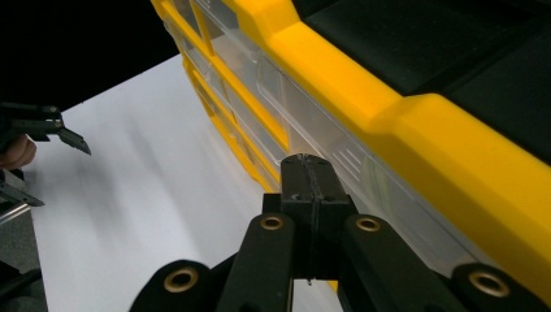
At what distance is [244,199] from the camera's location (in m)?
0.408

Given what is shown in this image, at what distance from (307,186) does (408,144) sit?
34 mm

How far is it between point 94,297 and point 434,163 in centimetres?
44.4

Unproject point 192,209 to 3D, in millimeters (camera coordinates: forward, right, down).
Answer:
(410, -118, 77)

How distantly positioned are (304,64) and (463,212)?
6.3cm

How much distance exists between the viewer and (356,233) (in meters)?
0.068

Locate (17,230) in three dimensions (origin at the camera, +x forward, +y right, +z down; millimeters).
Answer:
(1188, -1089, 313)

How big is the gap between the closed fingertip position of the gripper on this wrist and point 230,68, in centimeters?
15.0

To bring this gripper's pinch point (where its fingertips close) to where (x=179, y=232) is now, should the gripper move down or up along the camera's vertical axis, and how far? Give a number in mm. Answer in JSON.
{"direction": "down", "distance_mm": 97}

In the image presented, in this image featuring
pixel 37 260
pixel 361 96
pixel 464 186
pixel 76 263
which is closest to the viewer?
pixel 464 186

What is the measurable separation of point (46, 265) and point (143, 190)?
0.161 metres

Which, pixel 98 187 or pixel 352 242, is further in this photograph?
pixel 98 187

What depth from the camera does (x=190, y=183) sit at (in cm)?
43.3

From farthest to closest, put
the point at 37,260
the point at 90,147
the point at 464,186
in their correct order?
the point at 37,260, the point at 90,147, the point at 464,186

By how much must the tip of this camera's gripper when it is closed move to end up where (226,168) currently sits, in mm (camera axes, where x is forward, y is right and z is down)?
(327, -83, 9)

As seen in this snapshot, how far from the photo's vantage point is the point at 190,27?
0.276 metres

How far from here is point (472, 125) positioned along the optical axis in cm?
6.3

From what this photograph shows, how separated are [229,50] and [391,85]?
0.153 meters

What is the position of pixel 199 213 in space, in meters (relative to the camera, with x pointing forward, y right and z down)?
(0.406, -0.108, 0.082)

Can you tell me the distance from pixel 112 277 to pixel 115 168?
176 mm

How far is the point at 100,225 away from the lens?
41.7cm

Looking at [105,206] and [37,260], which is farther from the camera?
[37,260]

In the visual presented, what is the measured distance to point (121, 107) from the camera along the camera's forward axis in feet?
1.766

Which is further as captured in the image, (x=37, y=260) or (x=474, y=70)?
(x=37, y=260)

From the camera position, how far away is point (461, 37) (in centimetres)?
9.0

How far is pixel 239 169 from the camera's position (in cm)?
43.5

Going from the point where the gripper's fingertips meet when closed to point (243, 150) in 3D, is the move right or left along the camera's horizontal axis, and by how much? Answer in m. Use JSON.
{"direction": "left", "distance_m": 0.050}
